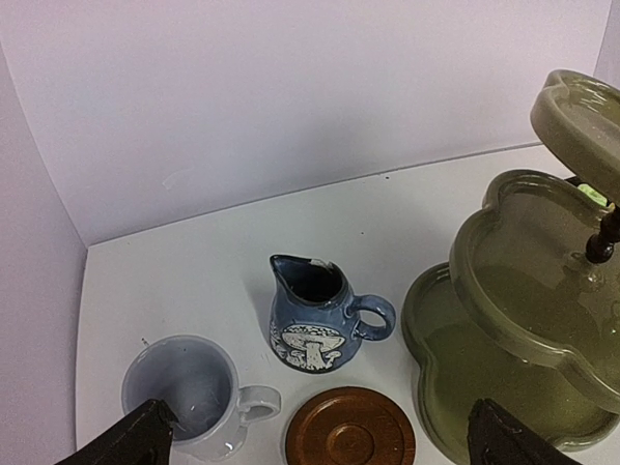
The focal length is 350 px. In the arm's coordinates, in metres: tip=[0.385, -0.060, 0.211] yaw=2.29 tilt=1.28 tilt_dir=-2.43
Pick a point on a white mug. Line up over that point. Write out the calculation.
White mug: at (187, 394)
Going straight down, the gripper lands: below the picture
Gap right in the picture ≈ -0.113 m
Gap up in the picture ≈ 0.079 m
Picture right, in the arm's axes = (cos(yaw), sin(yaw)) = (cos(2.29), sin(2.29)) = (-0.659, 0.752)
Picture up, in the arm's axes = (-sin(yaw), cos(yaw)) = (-0.752, -0.659)
Move = gap right × picture right + gap up × picture up = -0.113 × (-0.659, 0.752) + 0.079 × (-0.752, -0.659) = (0.015, -0.137) m
Target = tip + move = (0.385, -0.060) + (0.015, -0.137) = (0.400, -0.197) m
Length of the move = √(0.015² + (-0.137)²) = 0.138 m
Already lined up (within 0.02 m)? 0.138 ≥ 0.02, so no
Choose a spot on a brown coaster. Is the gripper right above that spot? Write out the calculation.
Brown coaster: at (349, 442)
Going straight down, the gripper lands: below the picture
Gap right in the picture ≈ 0.023 m
Gap up in the picture ≈ 0.053 m
Picture right, in the arm's axes = (cos(yaw), sin(yaw)) = (cos(2.29), sin(2.29)) = (-0.659, 0.752)
Picture up, in the arm's axes = (-sin(yaw), cos(yaw)) = (-0.752, -0.659)
Move = gap right × picture right + gap up × picture up = 0.023 × (-0.659, 0.752) + 0.053 × (-0.752, -0.659) = (-0.055, -0.018) m
Target = tip + move = (0.385, -0.060) + (-0.055, -0.018) = (0.330, -0.078) m
Length of the move = √((-0.055)² + (-0.018)²) = 0.058 m
Lined up (within 0.02 m)? 0.058 ≥ 0.02, so no
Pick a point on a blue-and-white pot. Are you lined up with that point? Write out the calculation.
Blue-and-white pot: at (311, 326)
Going straight down, the gripper lands: below the picture
Gap right in the picture ≈ -0.008 m
Gap up in the picture ≈ 0.136 m
Picture right, in the arm's axes = (cos(yaw), sin(yaw)) = (cos(2.29), sin(2.29)) = (-0.659, 0.752)
Picture up, in the arm's axes = (-sin(yaw), cos(yaw)) = (-0.752, -0.659)
Move = gap right × picture right + gap up × picture up = -0.008 × (-0.659, 0.752) + 0.136 × (-0.752, -0.659) = (-0.097, -0.096) m
Target = tip + move = (0.385, -0.060) + (-0.097, -0.096) = (0.288, -0.156) m
Length of the move = √((-0.097)² + (-0.096)²) = 0.136 m
Lined up (within 0.02 m)? 0.136 ≥ 0.02, so no
